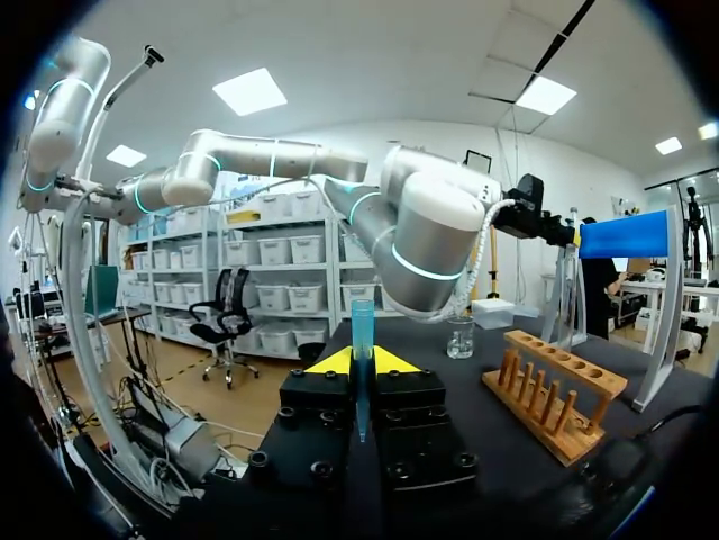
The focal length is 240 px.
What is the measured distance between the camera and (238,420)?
3.600 ft

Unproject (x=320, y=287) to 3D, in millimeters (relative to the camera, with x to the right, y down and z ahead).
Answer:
(-374, 209, 2004)

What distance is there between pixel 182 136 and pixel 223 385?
298.0 centimetres

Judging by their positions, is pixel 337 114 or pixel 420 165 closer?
pixel 420 165

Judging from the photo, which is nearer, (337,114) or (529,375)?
(529,375)

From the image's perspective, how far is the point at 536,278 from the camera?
91.33 inches

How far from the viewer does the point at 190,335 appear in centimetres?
213.2

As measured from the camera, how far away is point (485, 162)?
1695 millimetres

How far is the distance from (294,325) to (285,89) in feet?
7.708

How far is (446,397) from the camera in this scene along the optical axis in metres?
0.307

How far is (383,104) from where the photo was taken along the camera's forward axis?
2.144 meters

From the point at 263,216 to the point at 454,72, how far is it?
2258mm

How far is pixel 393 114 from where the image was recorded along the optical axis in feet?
7.641

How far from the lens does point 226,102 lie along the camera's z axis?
1679mm

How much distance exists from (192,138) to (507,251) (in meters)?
2.812

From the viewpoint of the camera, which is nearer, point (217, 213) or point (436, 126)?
point (217, 213)

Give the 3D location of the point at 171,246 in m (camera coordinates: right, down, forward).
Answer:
(-2.748, -0.227, 2.545)

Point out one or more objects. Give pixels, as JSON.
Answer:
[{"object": "beaker", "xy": [461, 338]}]
